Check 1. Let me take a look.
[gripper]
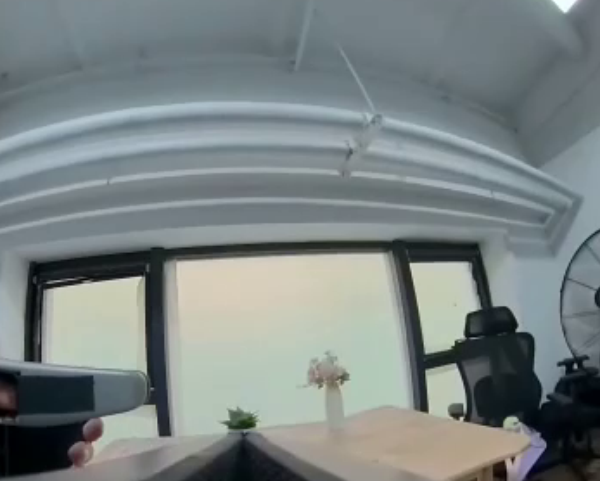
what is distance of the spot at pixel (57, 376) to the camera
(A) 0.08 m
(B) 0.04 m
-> (A) 0.08 m
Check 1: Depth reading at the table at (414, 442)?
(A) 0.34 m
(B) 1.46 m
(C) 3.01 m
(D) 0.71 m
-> (D) 0.71 m
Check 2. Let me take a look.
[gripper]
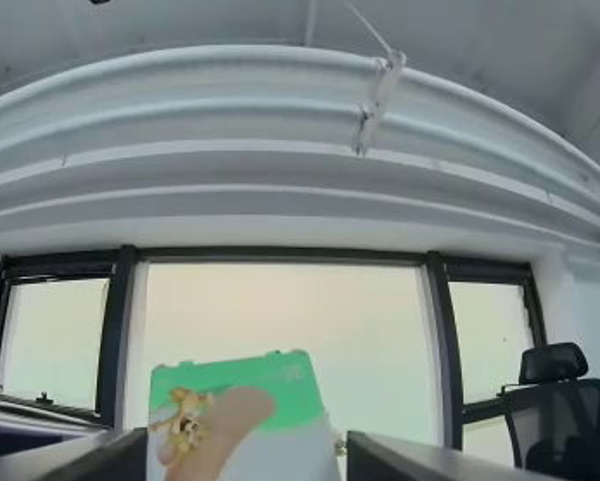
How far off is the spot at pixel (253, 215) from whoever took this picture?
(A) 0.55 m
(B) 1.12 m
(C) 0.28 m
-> (B) 1.12 m
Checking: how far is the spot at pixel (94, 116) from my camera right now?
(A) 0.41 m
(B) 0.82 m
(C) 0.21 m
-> (B) 0.82 m
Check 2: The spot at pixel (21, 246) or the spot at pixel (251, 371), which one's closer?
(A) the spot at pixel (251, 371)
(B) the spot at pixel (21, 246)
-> (A) the spot at pixel (251, 371)
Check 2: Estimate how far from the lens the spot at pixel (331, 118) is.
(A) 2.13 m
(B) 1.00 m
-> (B) 1.00 m
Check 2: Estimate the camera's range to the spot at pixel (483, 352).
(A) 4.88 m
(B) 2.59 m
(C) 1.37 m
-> (C) 1.37 m
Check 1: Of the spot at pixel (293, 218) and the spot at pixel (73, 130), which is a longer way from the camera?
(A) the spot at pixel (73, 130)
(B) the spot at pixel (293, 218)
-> (B) the spot at pixel (293, 218)
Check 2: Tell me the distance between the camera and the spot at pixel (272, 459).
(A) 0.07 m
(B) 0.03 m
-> (A) 0.07 m
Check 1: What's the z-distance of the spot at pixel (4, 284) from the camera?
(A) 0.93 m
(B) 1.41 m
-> (A) 0.93 m
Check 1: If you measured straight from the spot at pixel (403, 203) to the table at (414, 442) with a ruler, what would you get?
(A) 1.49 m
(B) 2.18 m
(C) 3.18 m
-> (A) 1.49 m
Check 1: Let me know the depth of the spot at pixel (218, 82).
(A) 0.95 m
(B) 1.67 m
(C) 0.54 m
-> (B) 1.67 m
